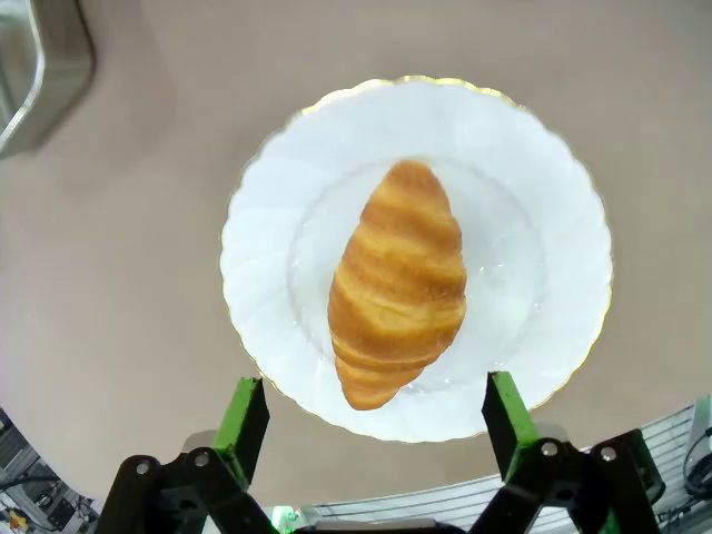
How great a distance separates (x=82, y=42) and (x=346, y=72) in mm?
171

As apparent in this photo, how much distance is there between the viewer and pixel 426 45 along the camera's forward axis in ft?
0.57

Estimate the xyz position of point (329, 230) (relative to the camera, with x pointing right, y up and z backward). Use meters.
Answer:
(-0.014, 0.023, -0.211)

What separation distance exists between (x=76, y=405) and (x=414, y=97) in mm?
422

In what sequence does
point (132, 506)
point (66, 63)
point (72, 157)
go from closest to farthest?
1. point (132, 506)
2. point (66, 63)
3. point (72, 157)

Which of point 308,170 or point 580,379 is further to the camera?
point 580,379

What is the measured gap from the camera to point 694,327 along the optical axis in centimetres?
20.8

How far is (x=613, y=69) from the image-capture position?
159mm

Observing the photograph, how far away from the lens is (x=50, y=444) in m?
0.39

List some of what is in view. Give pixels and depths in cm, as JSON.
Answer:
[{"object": "golden-brown croissant", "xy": [399, 284], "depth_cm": 17.8}, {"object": "white scalloped plate", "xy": [523, 223], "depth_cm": 19.2}]

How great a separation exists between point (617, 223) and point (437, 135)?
11.5cm

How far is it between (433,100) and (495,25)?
54 millimetres

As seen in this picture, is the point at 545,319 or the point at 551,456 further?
the point at 545,319

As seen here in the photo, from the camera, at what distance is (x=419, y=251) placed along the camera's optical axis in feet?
0.58

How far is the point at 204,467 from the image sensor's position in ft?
0.30

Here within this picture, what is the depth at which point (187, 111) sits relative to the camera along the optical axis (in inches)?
7.98

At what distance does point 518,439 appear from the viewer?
0.316 feet

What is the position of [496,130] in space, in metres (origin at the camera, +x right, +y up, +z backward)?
(0.066, 0.068, -0.173)
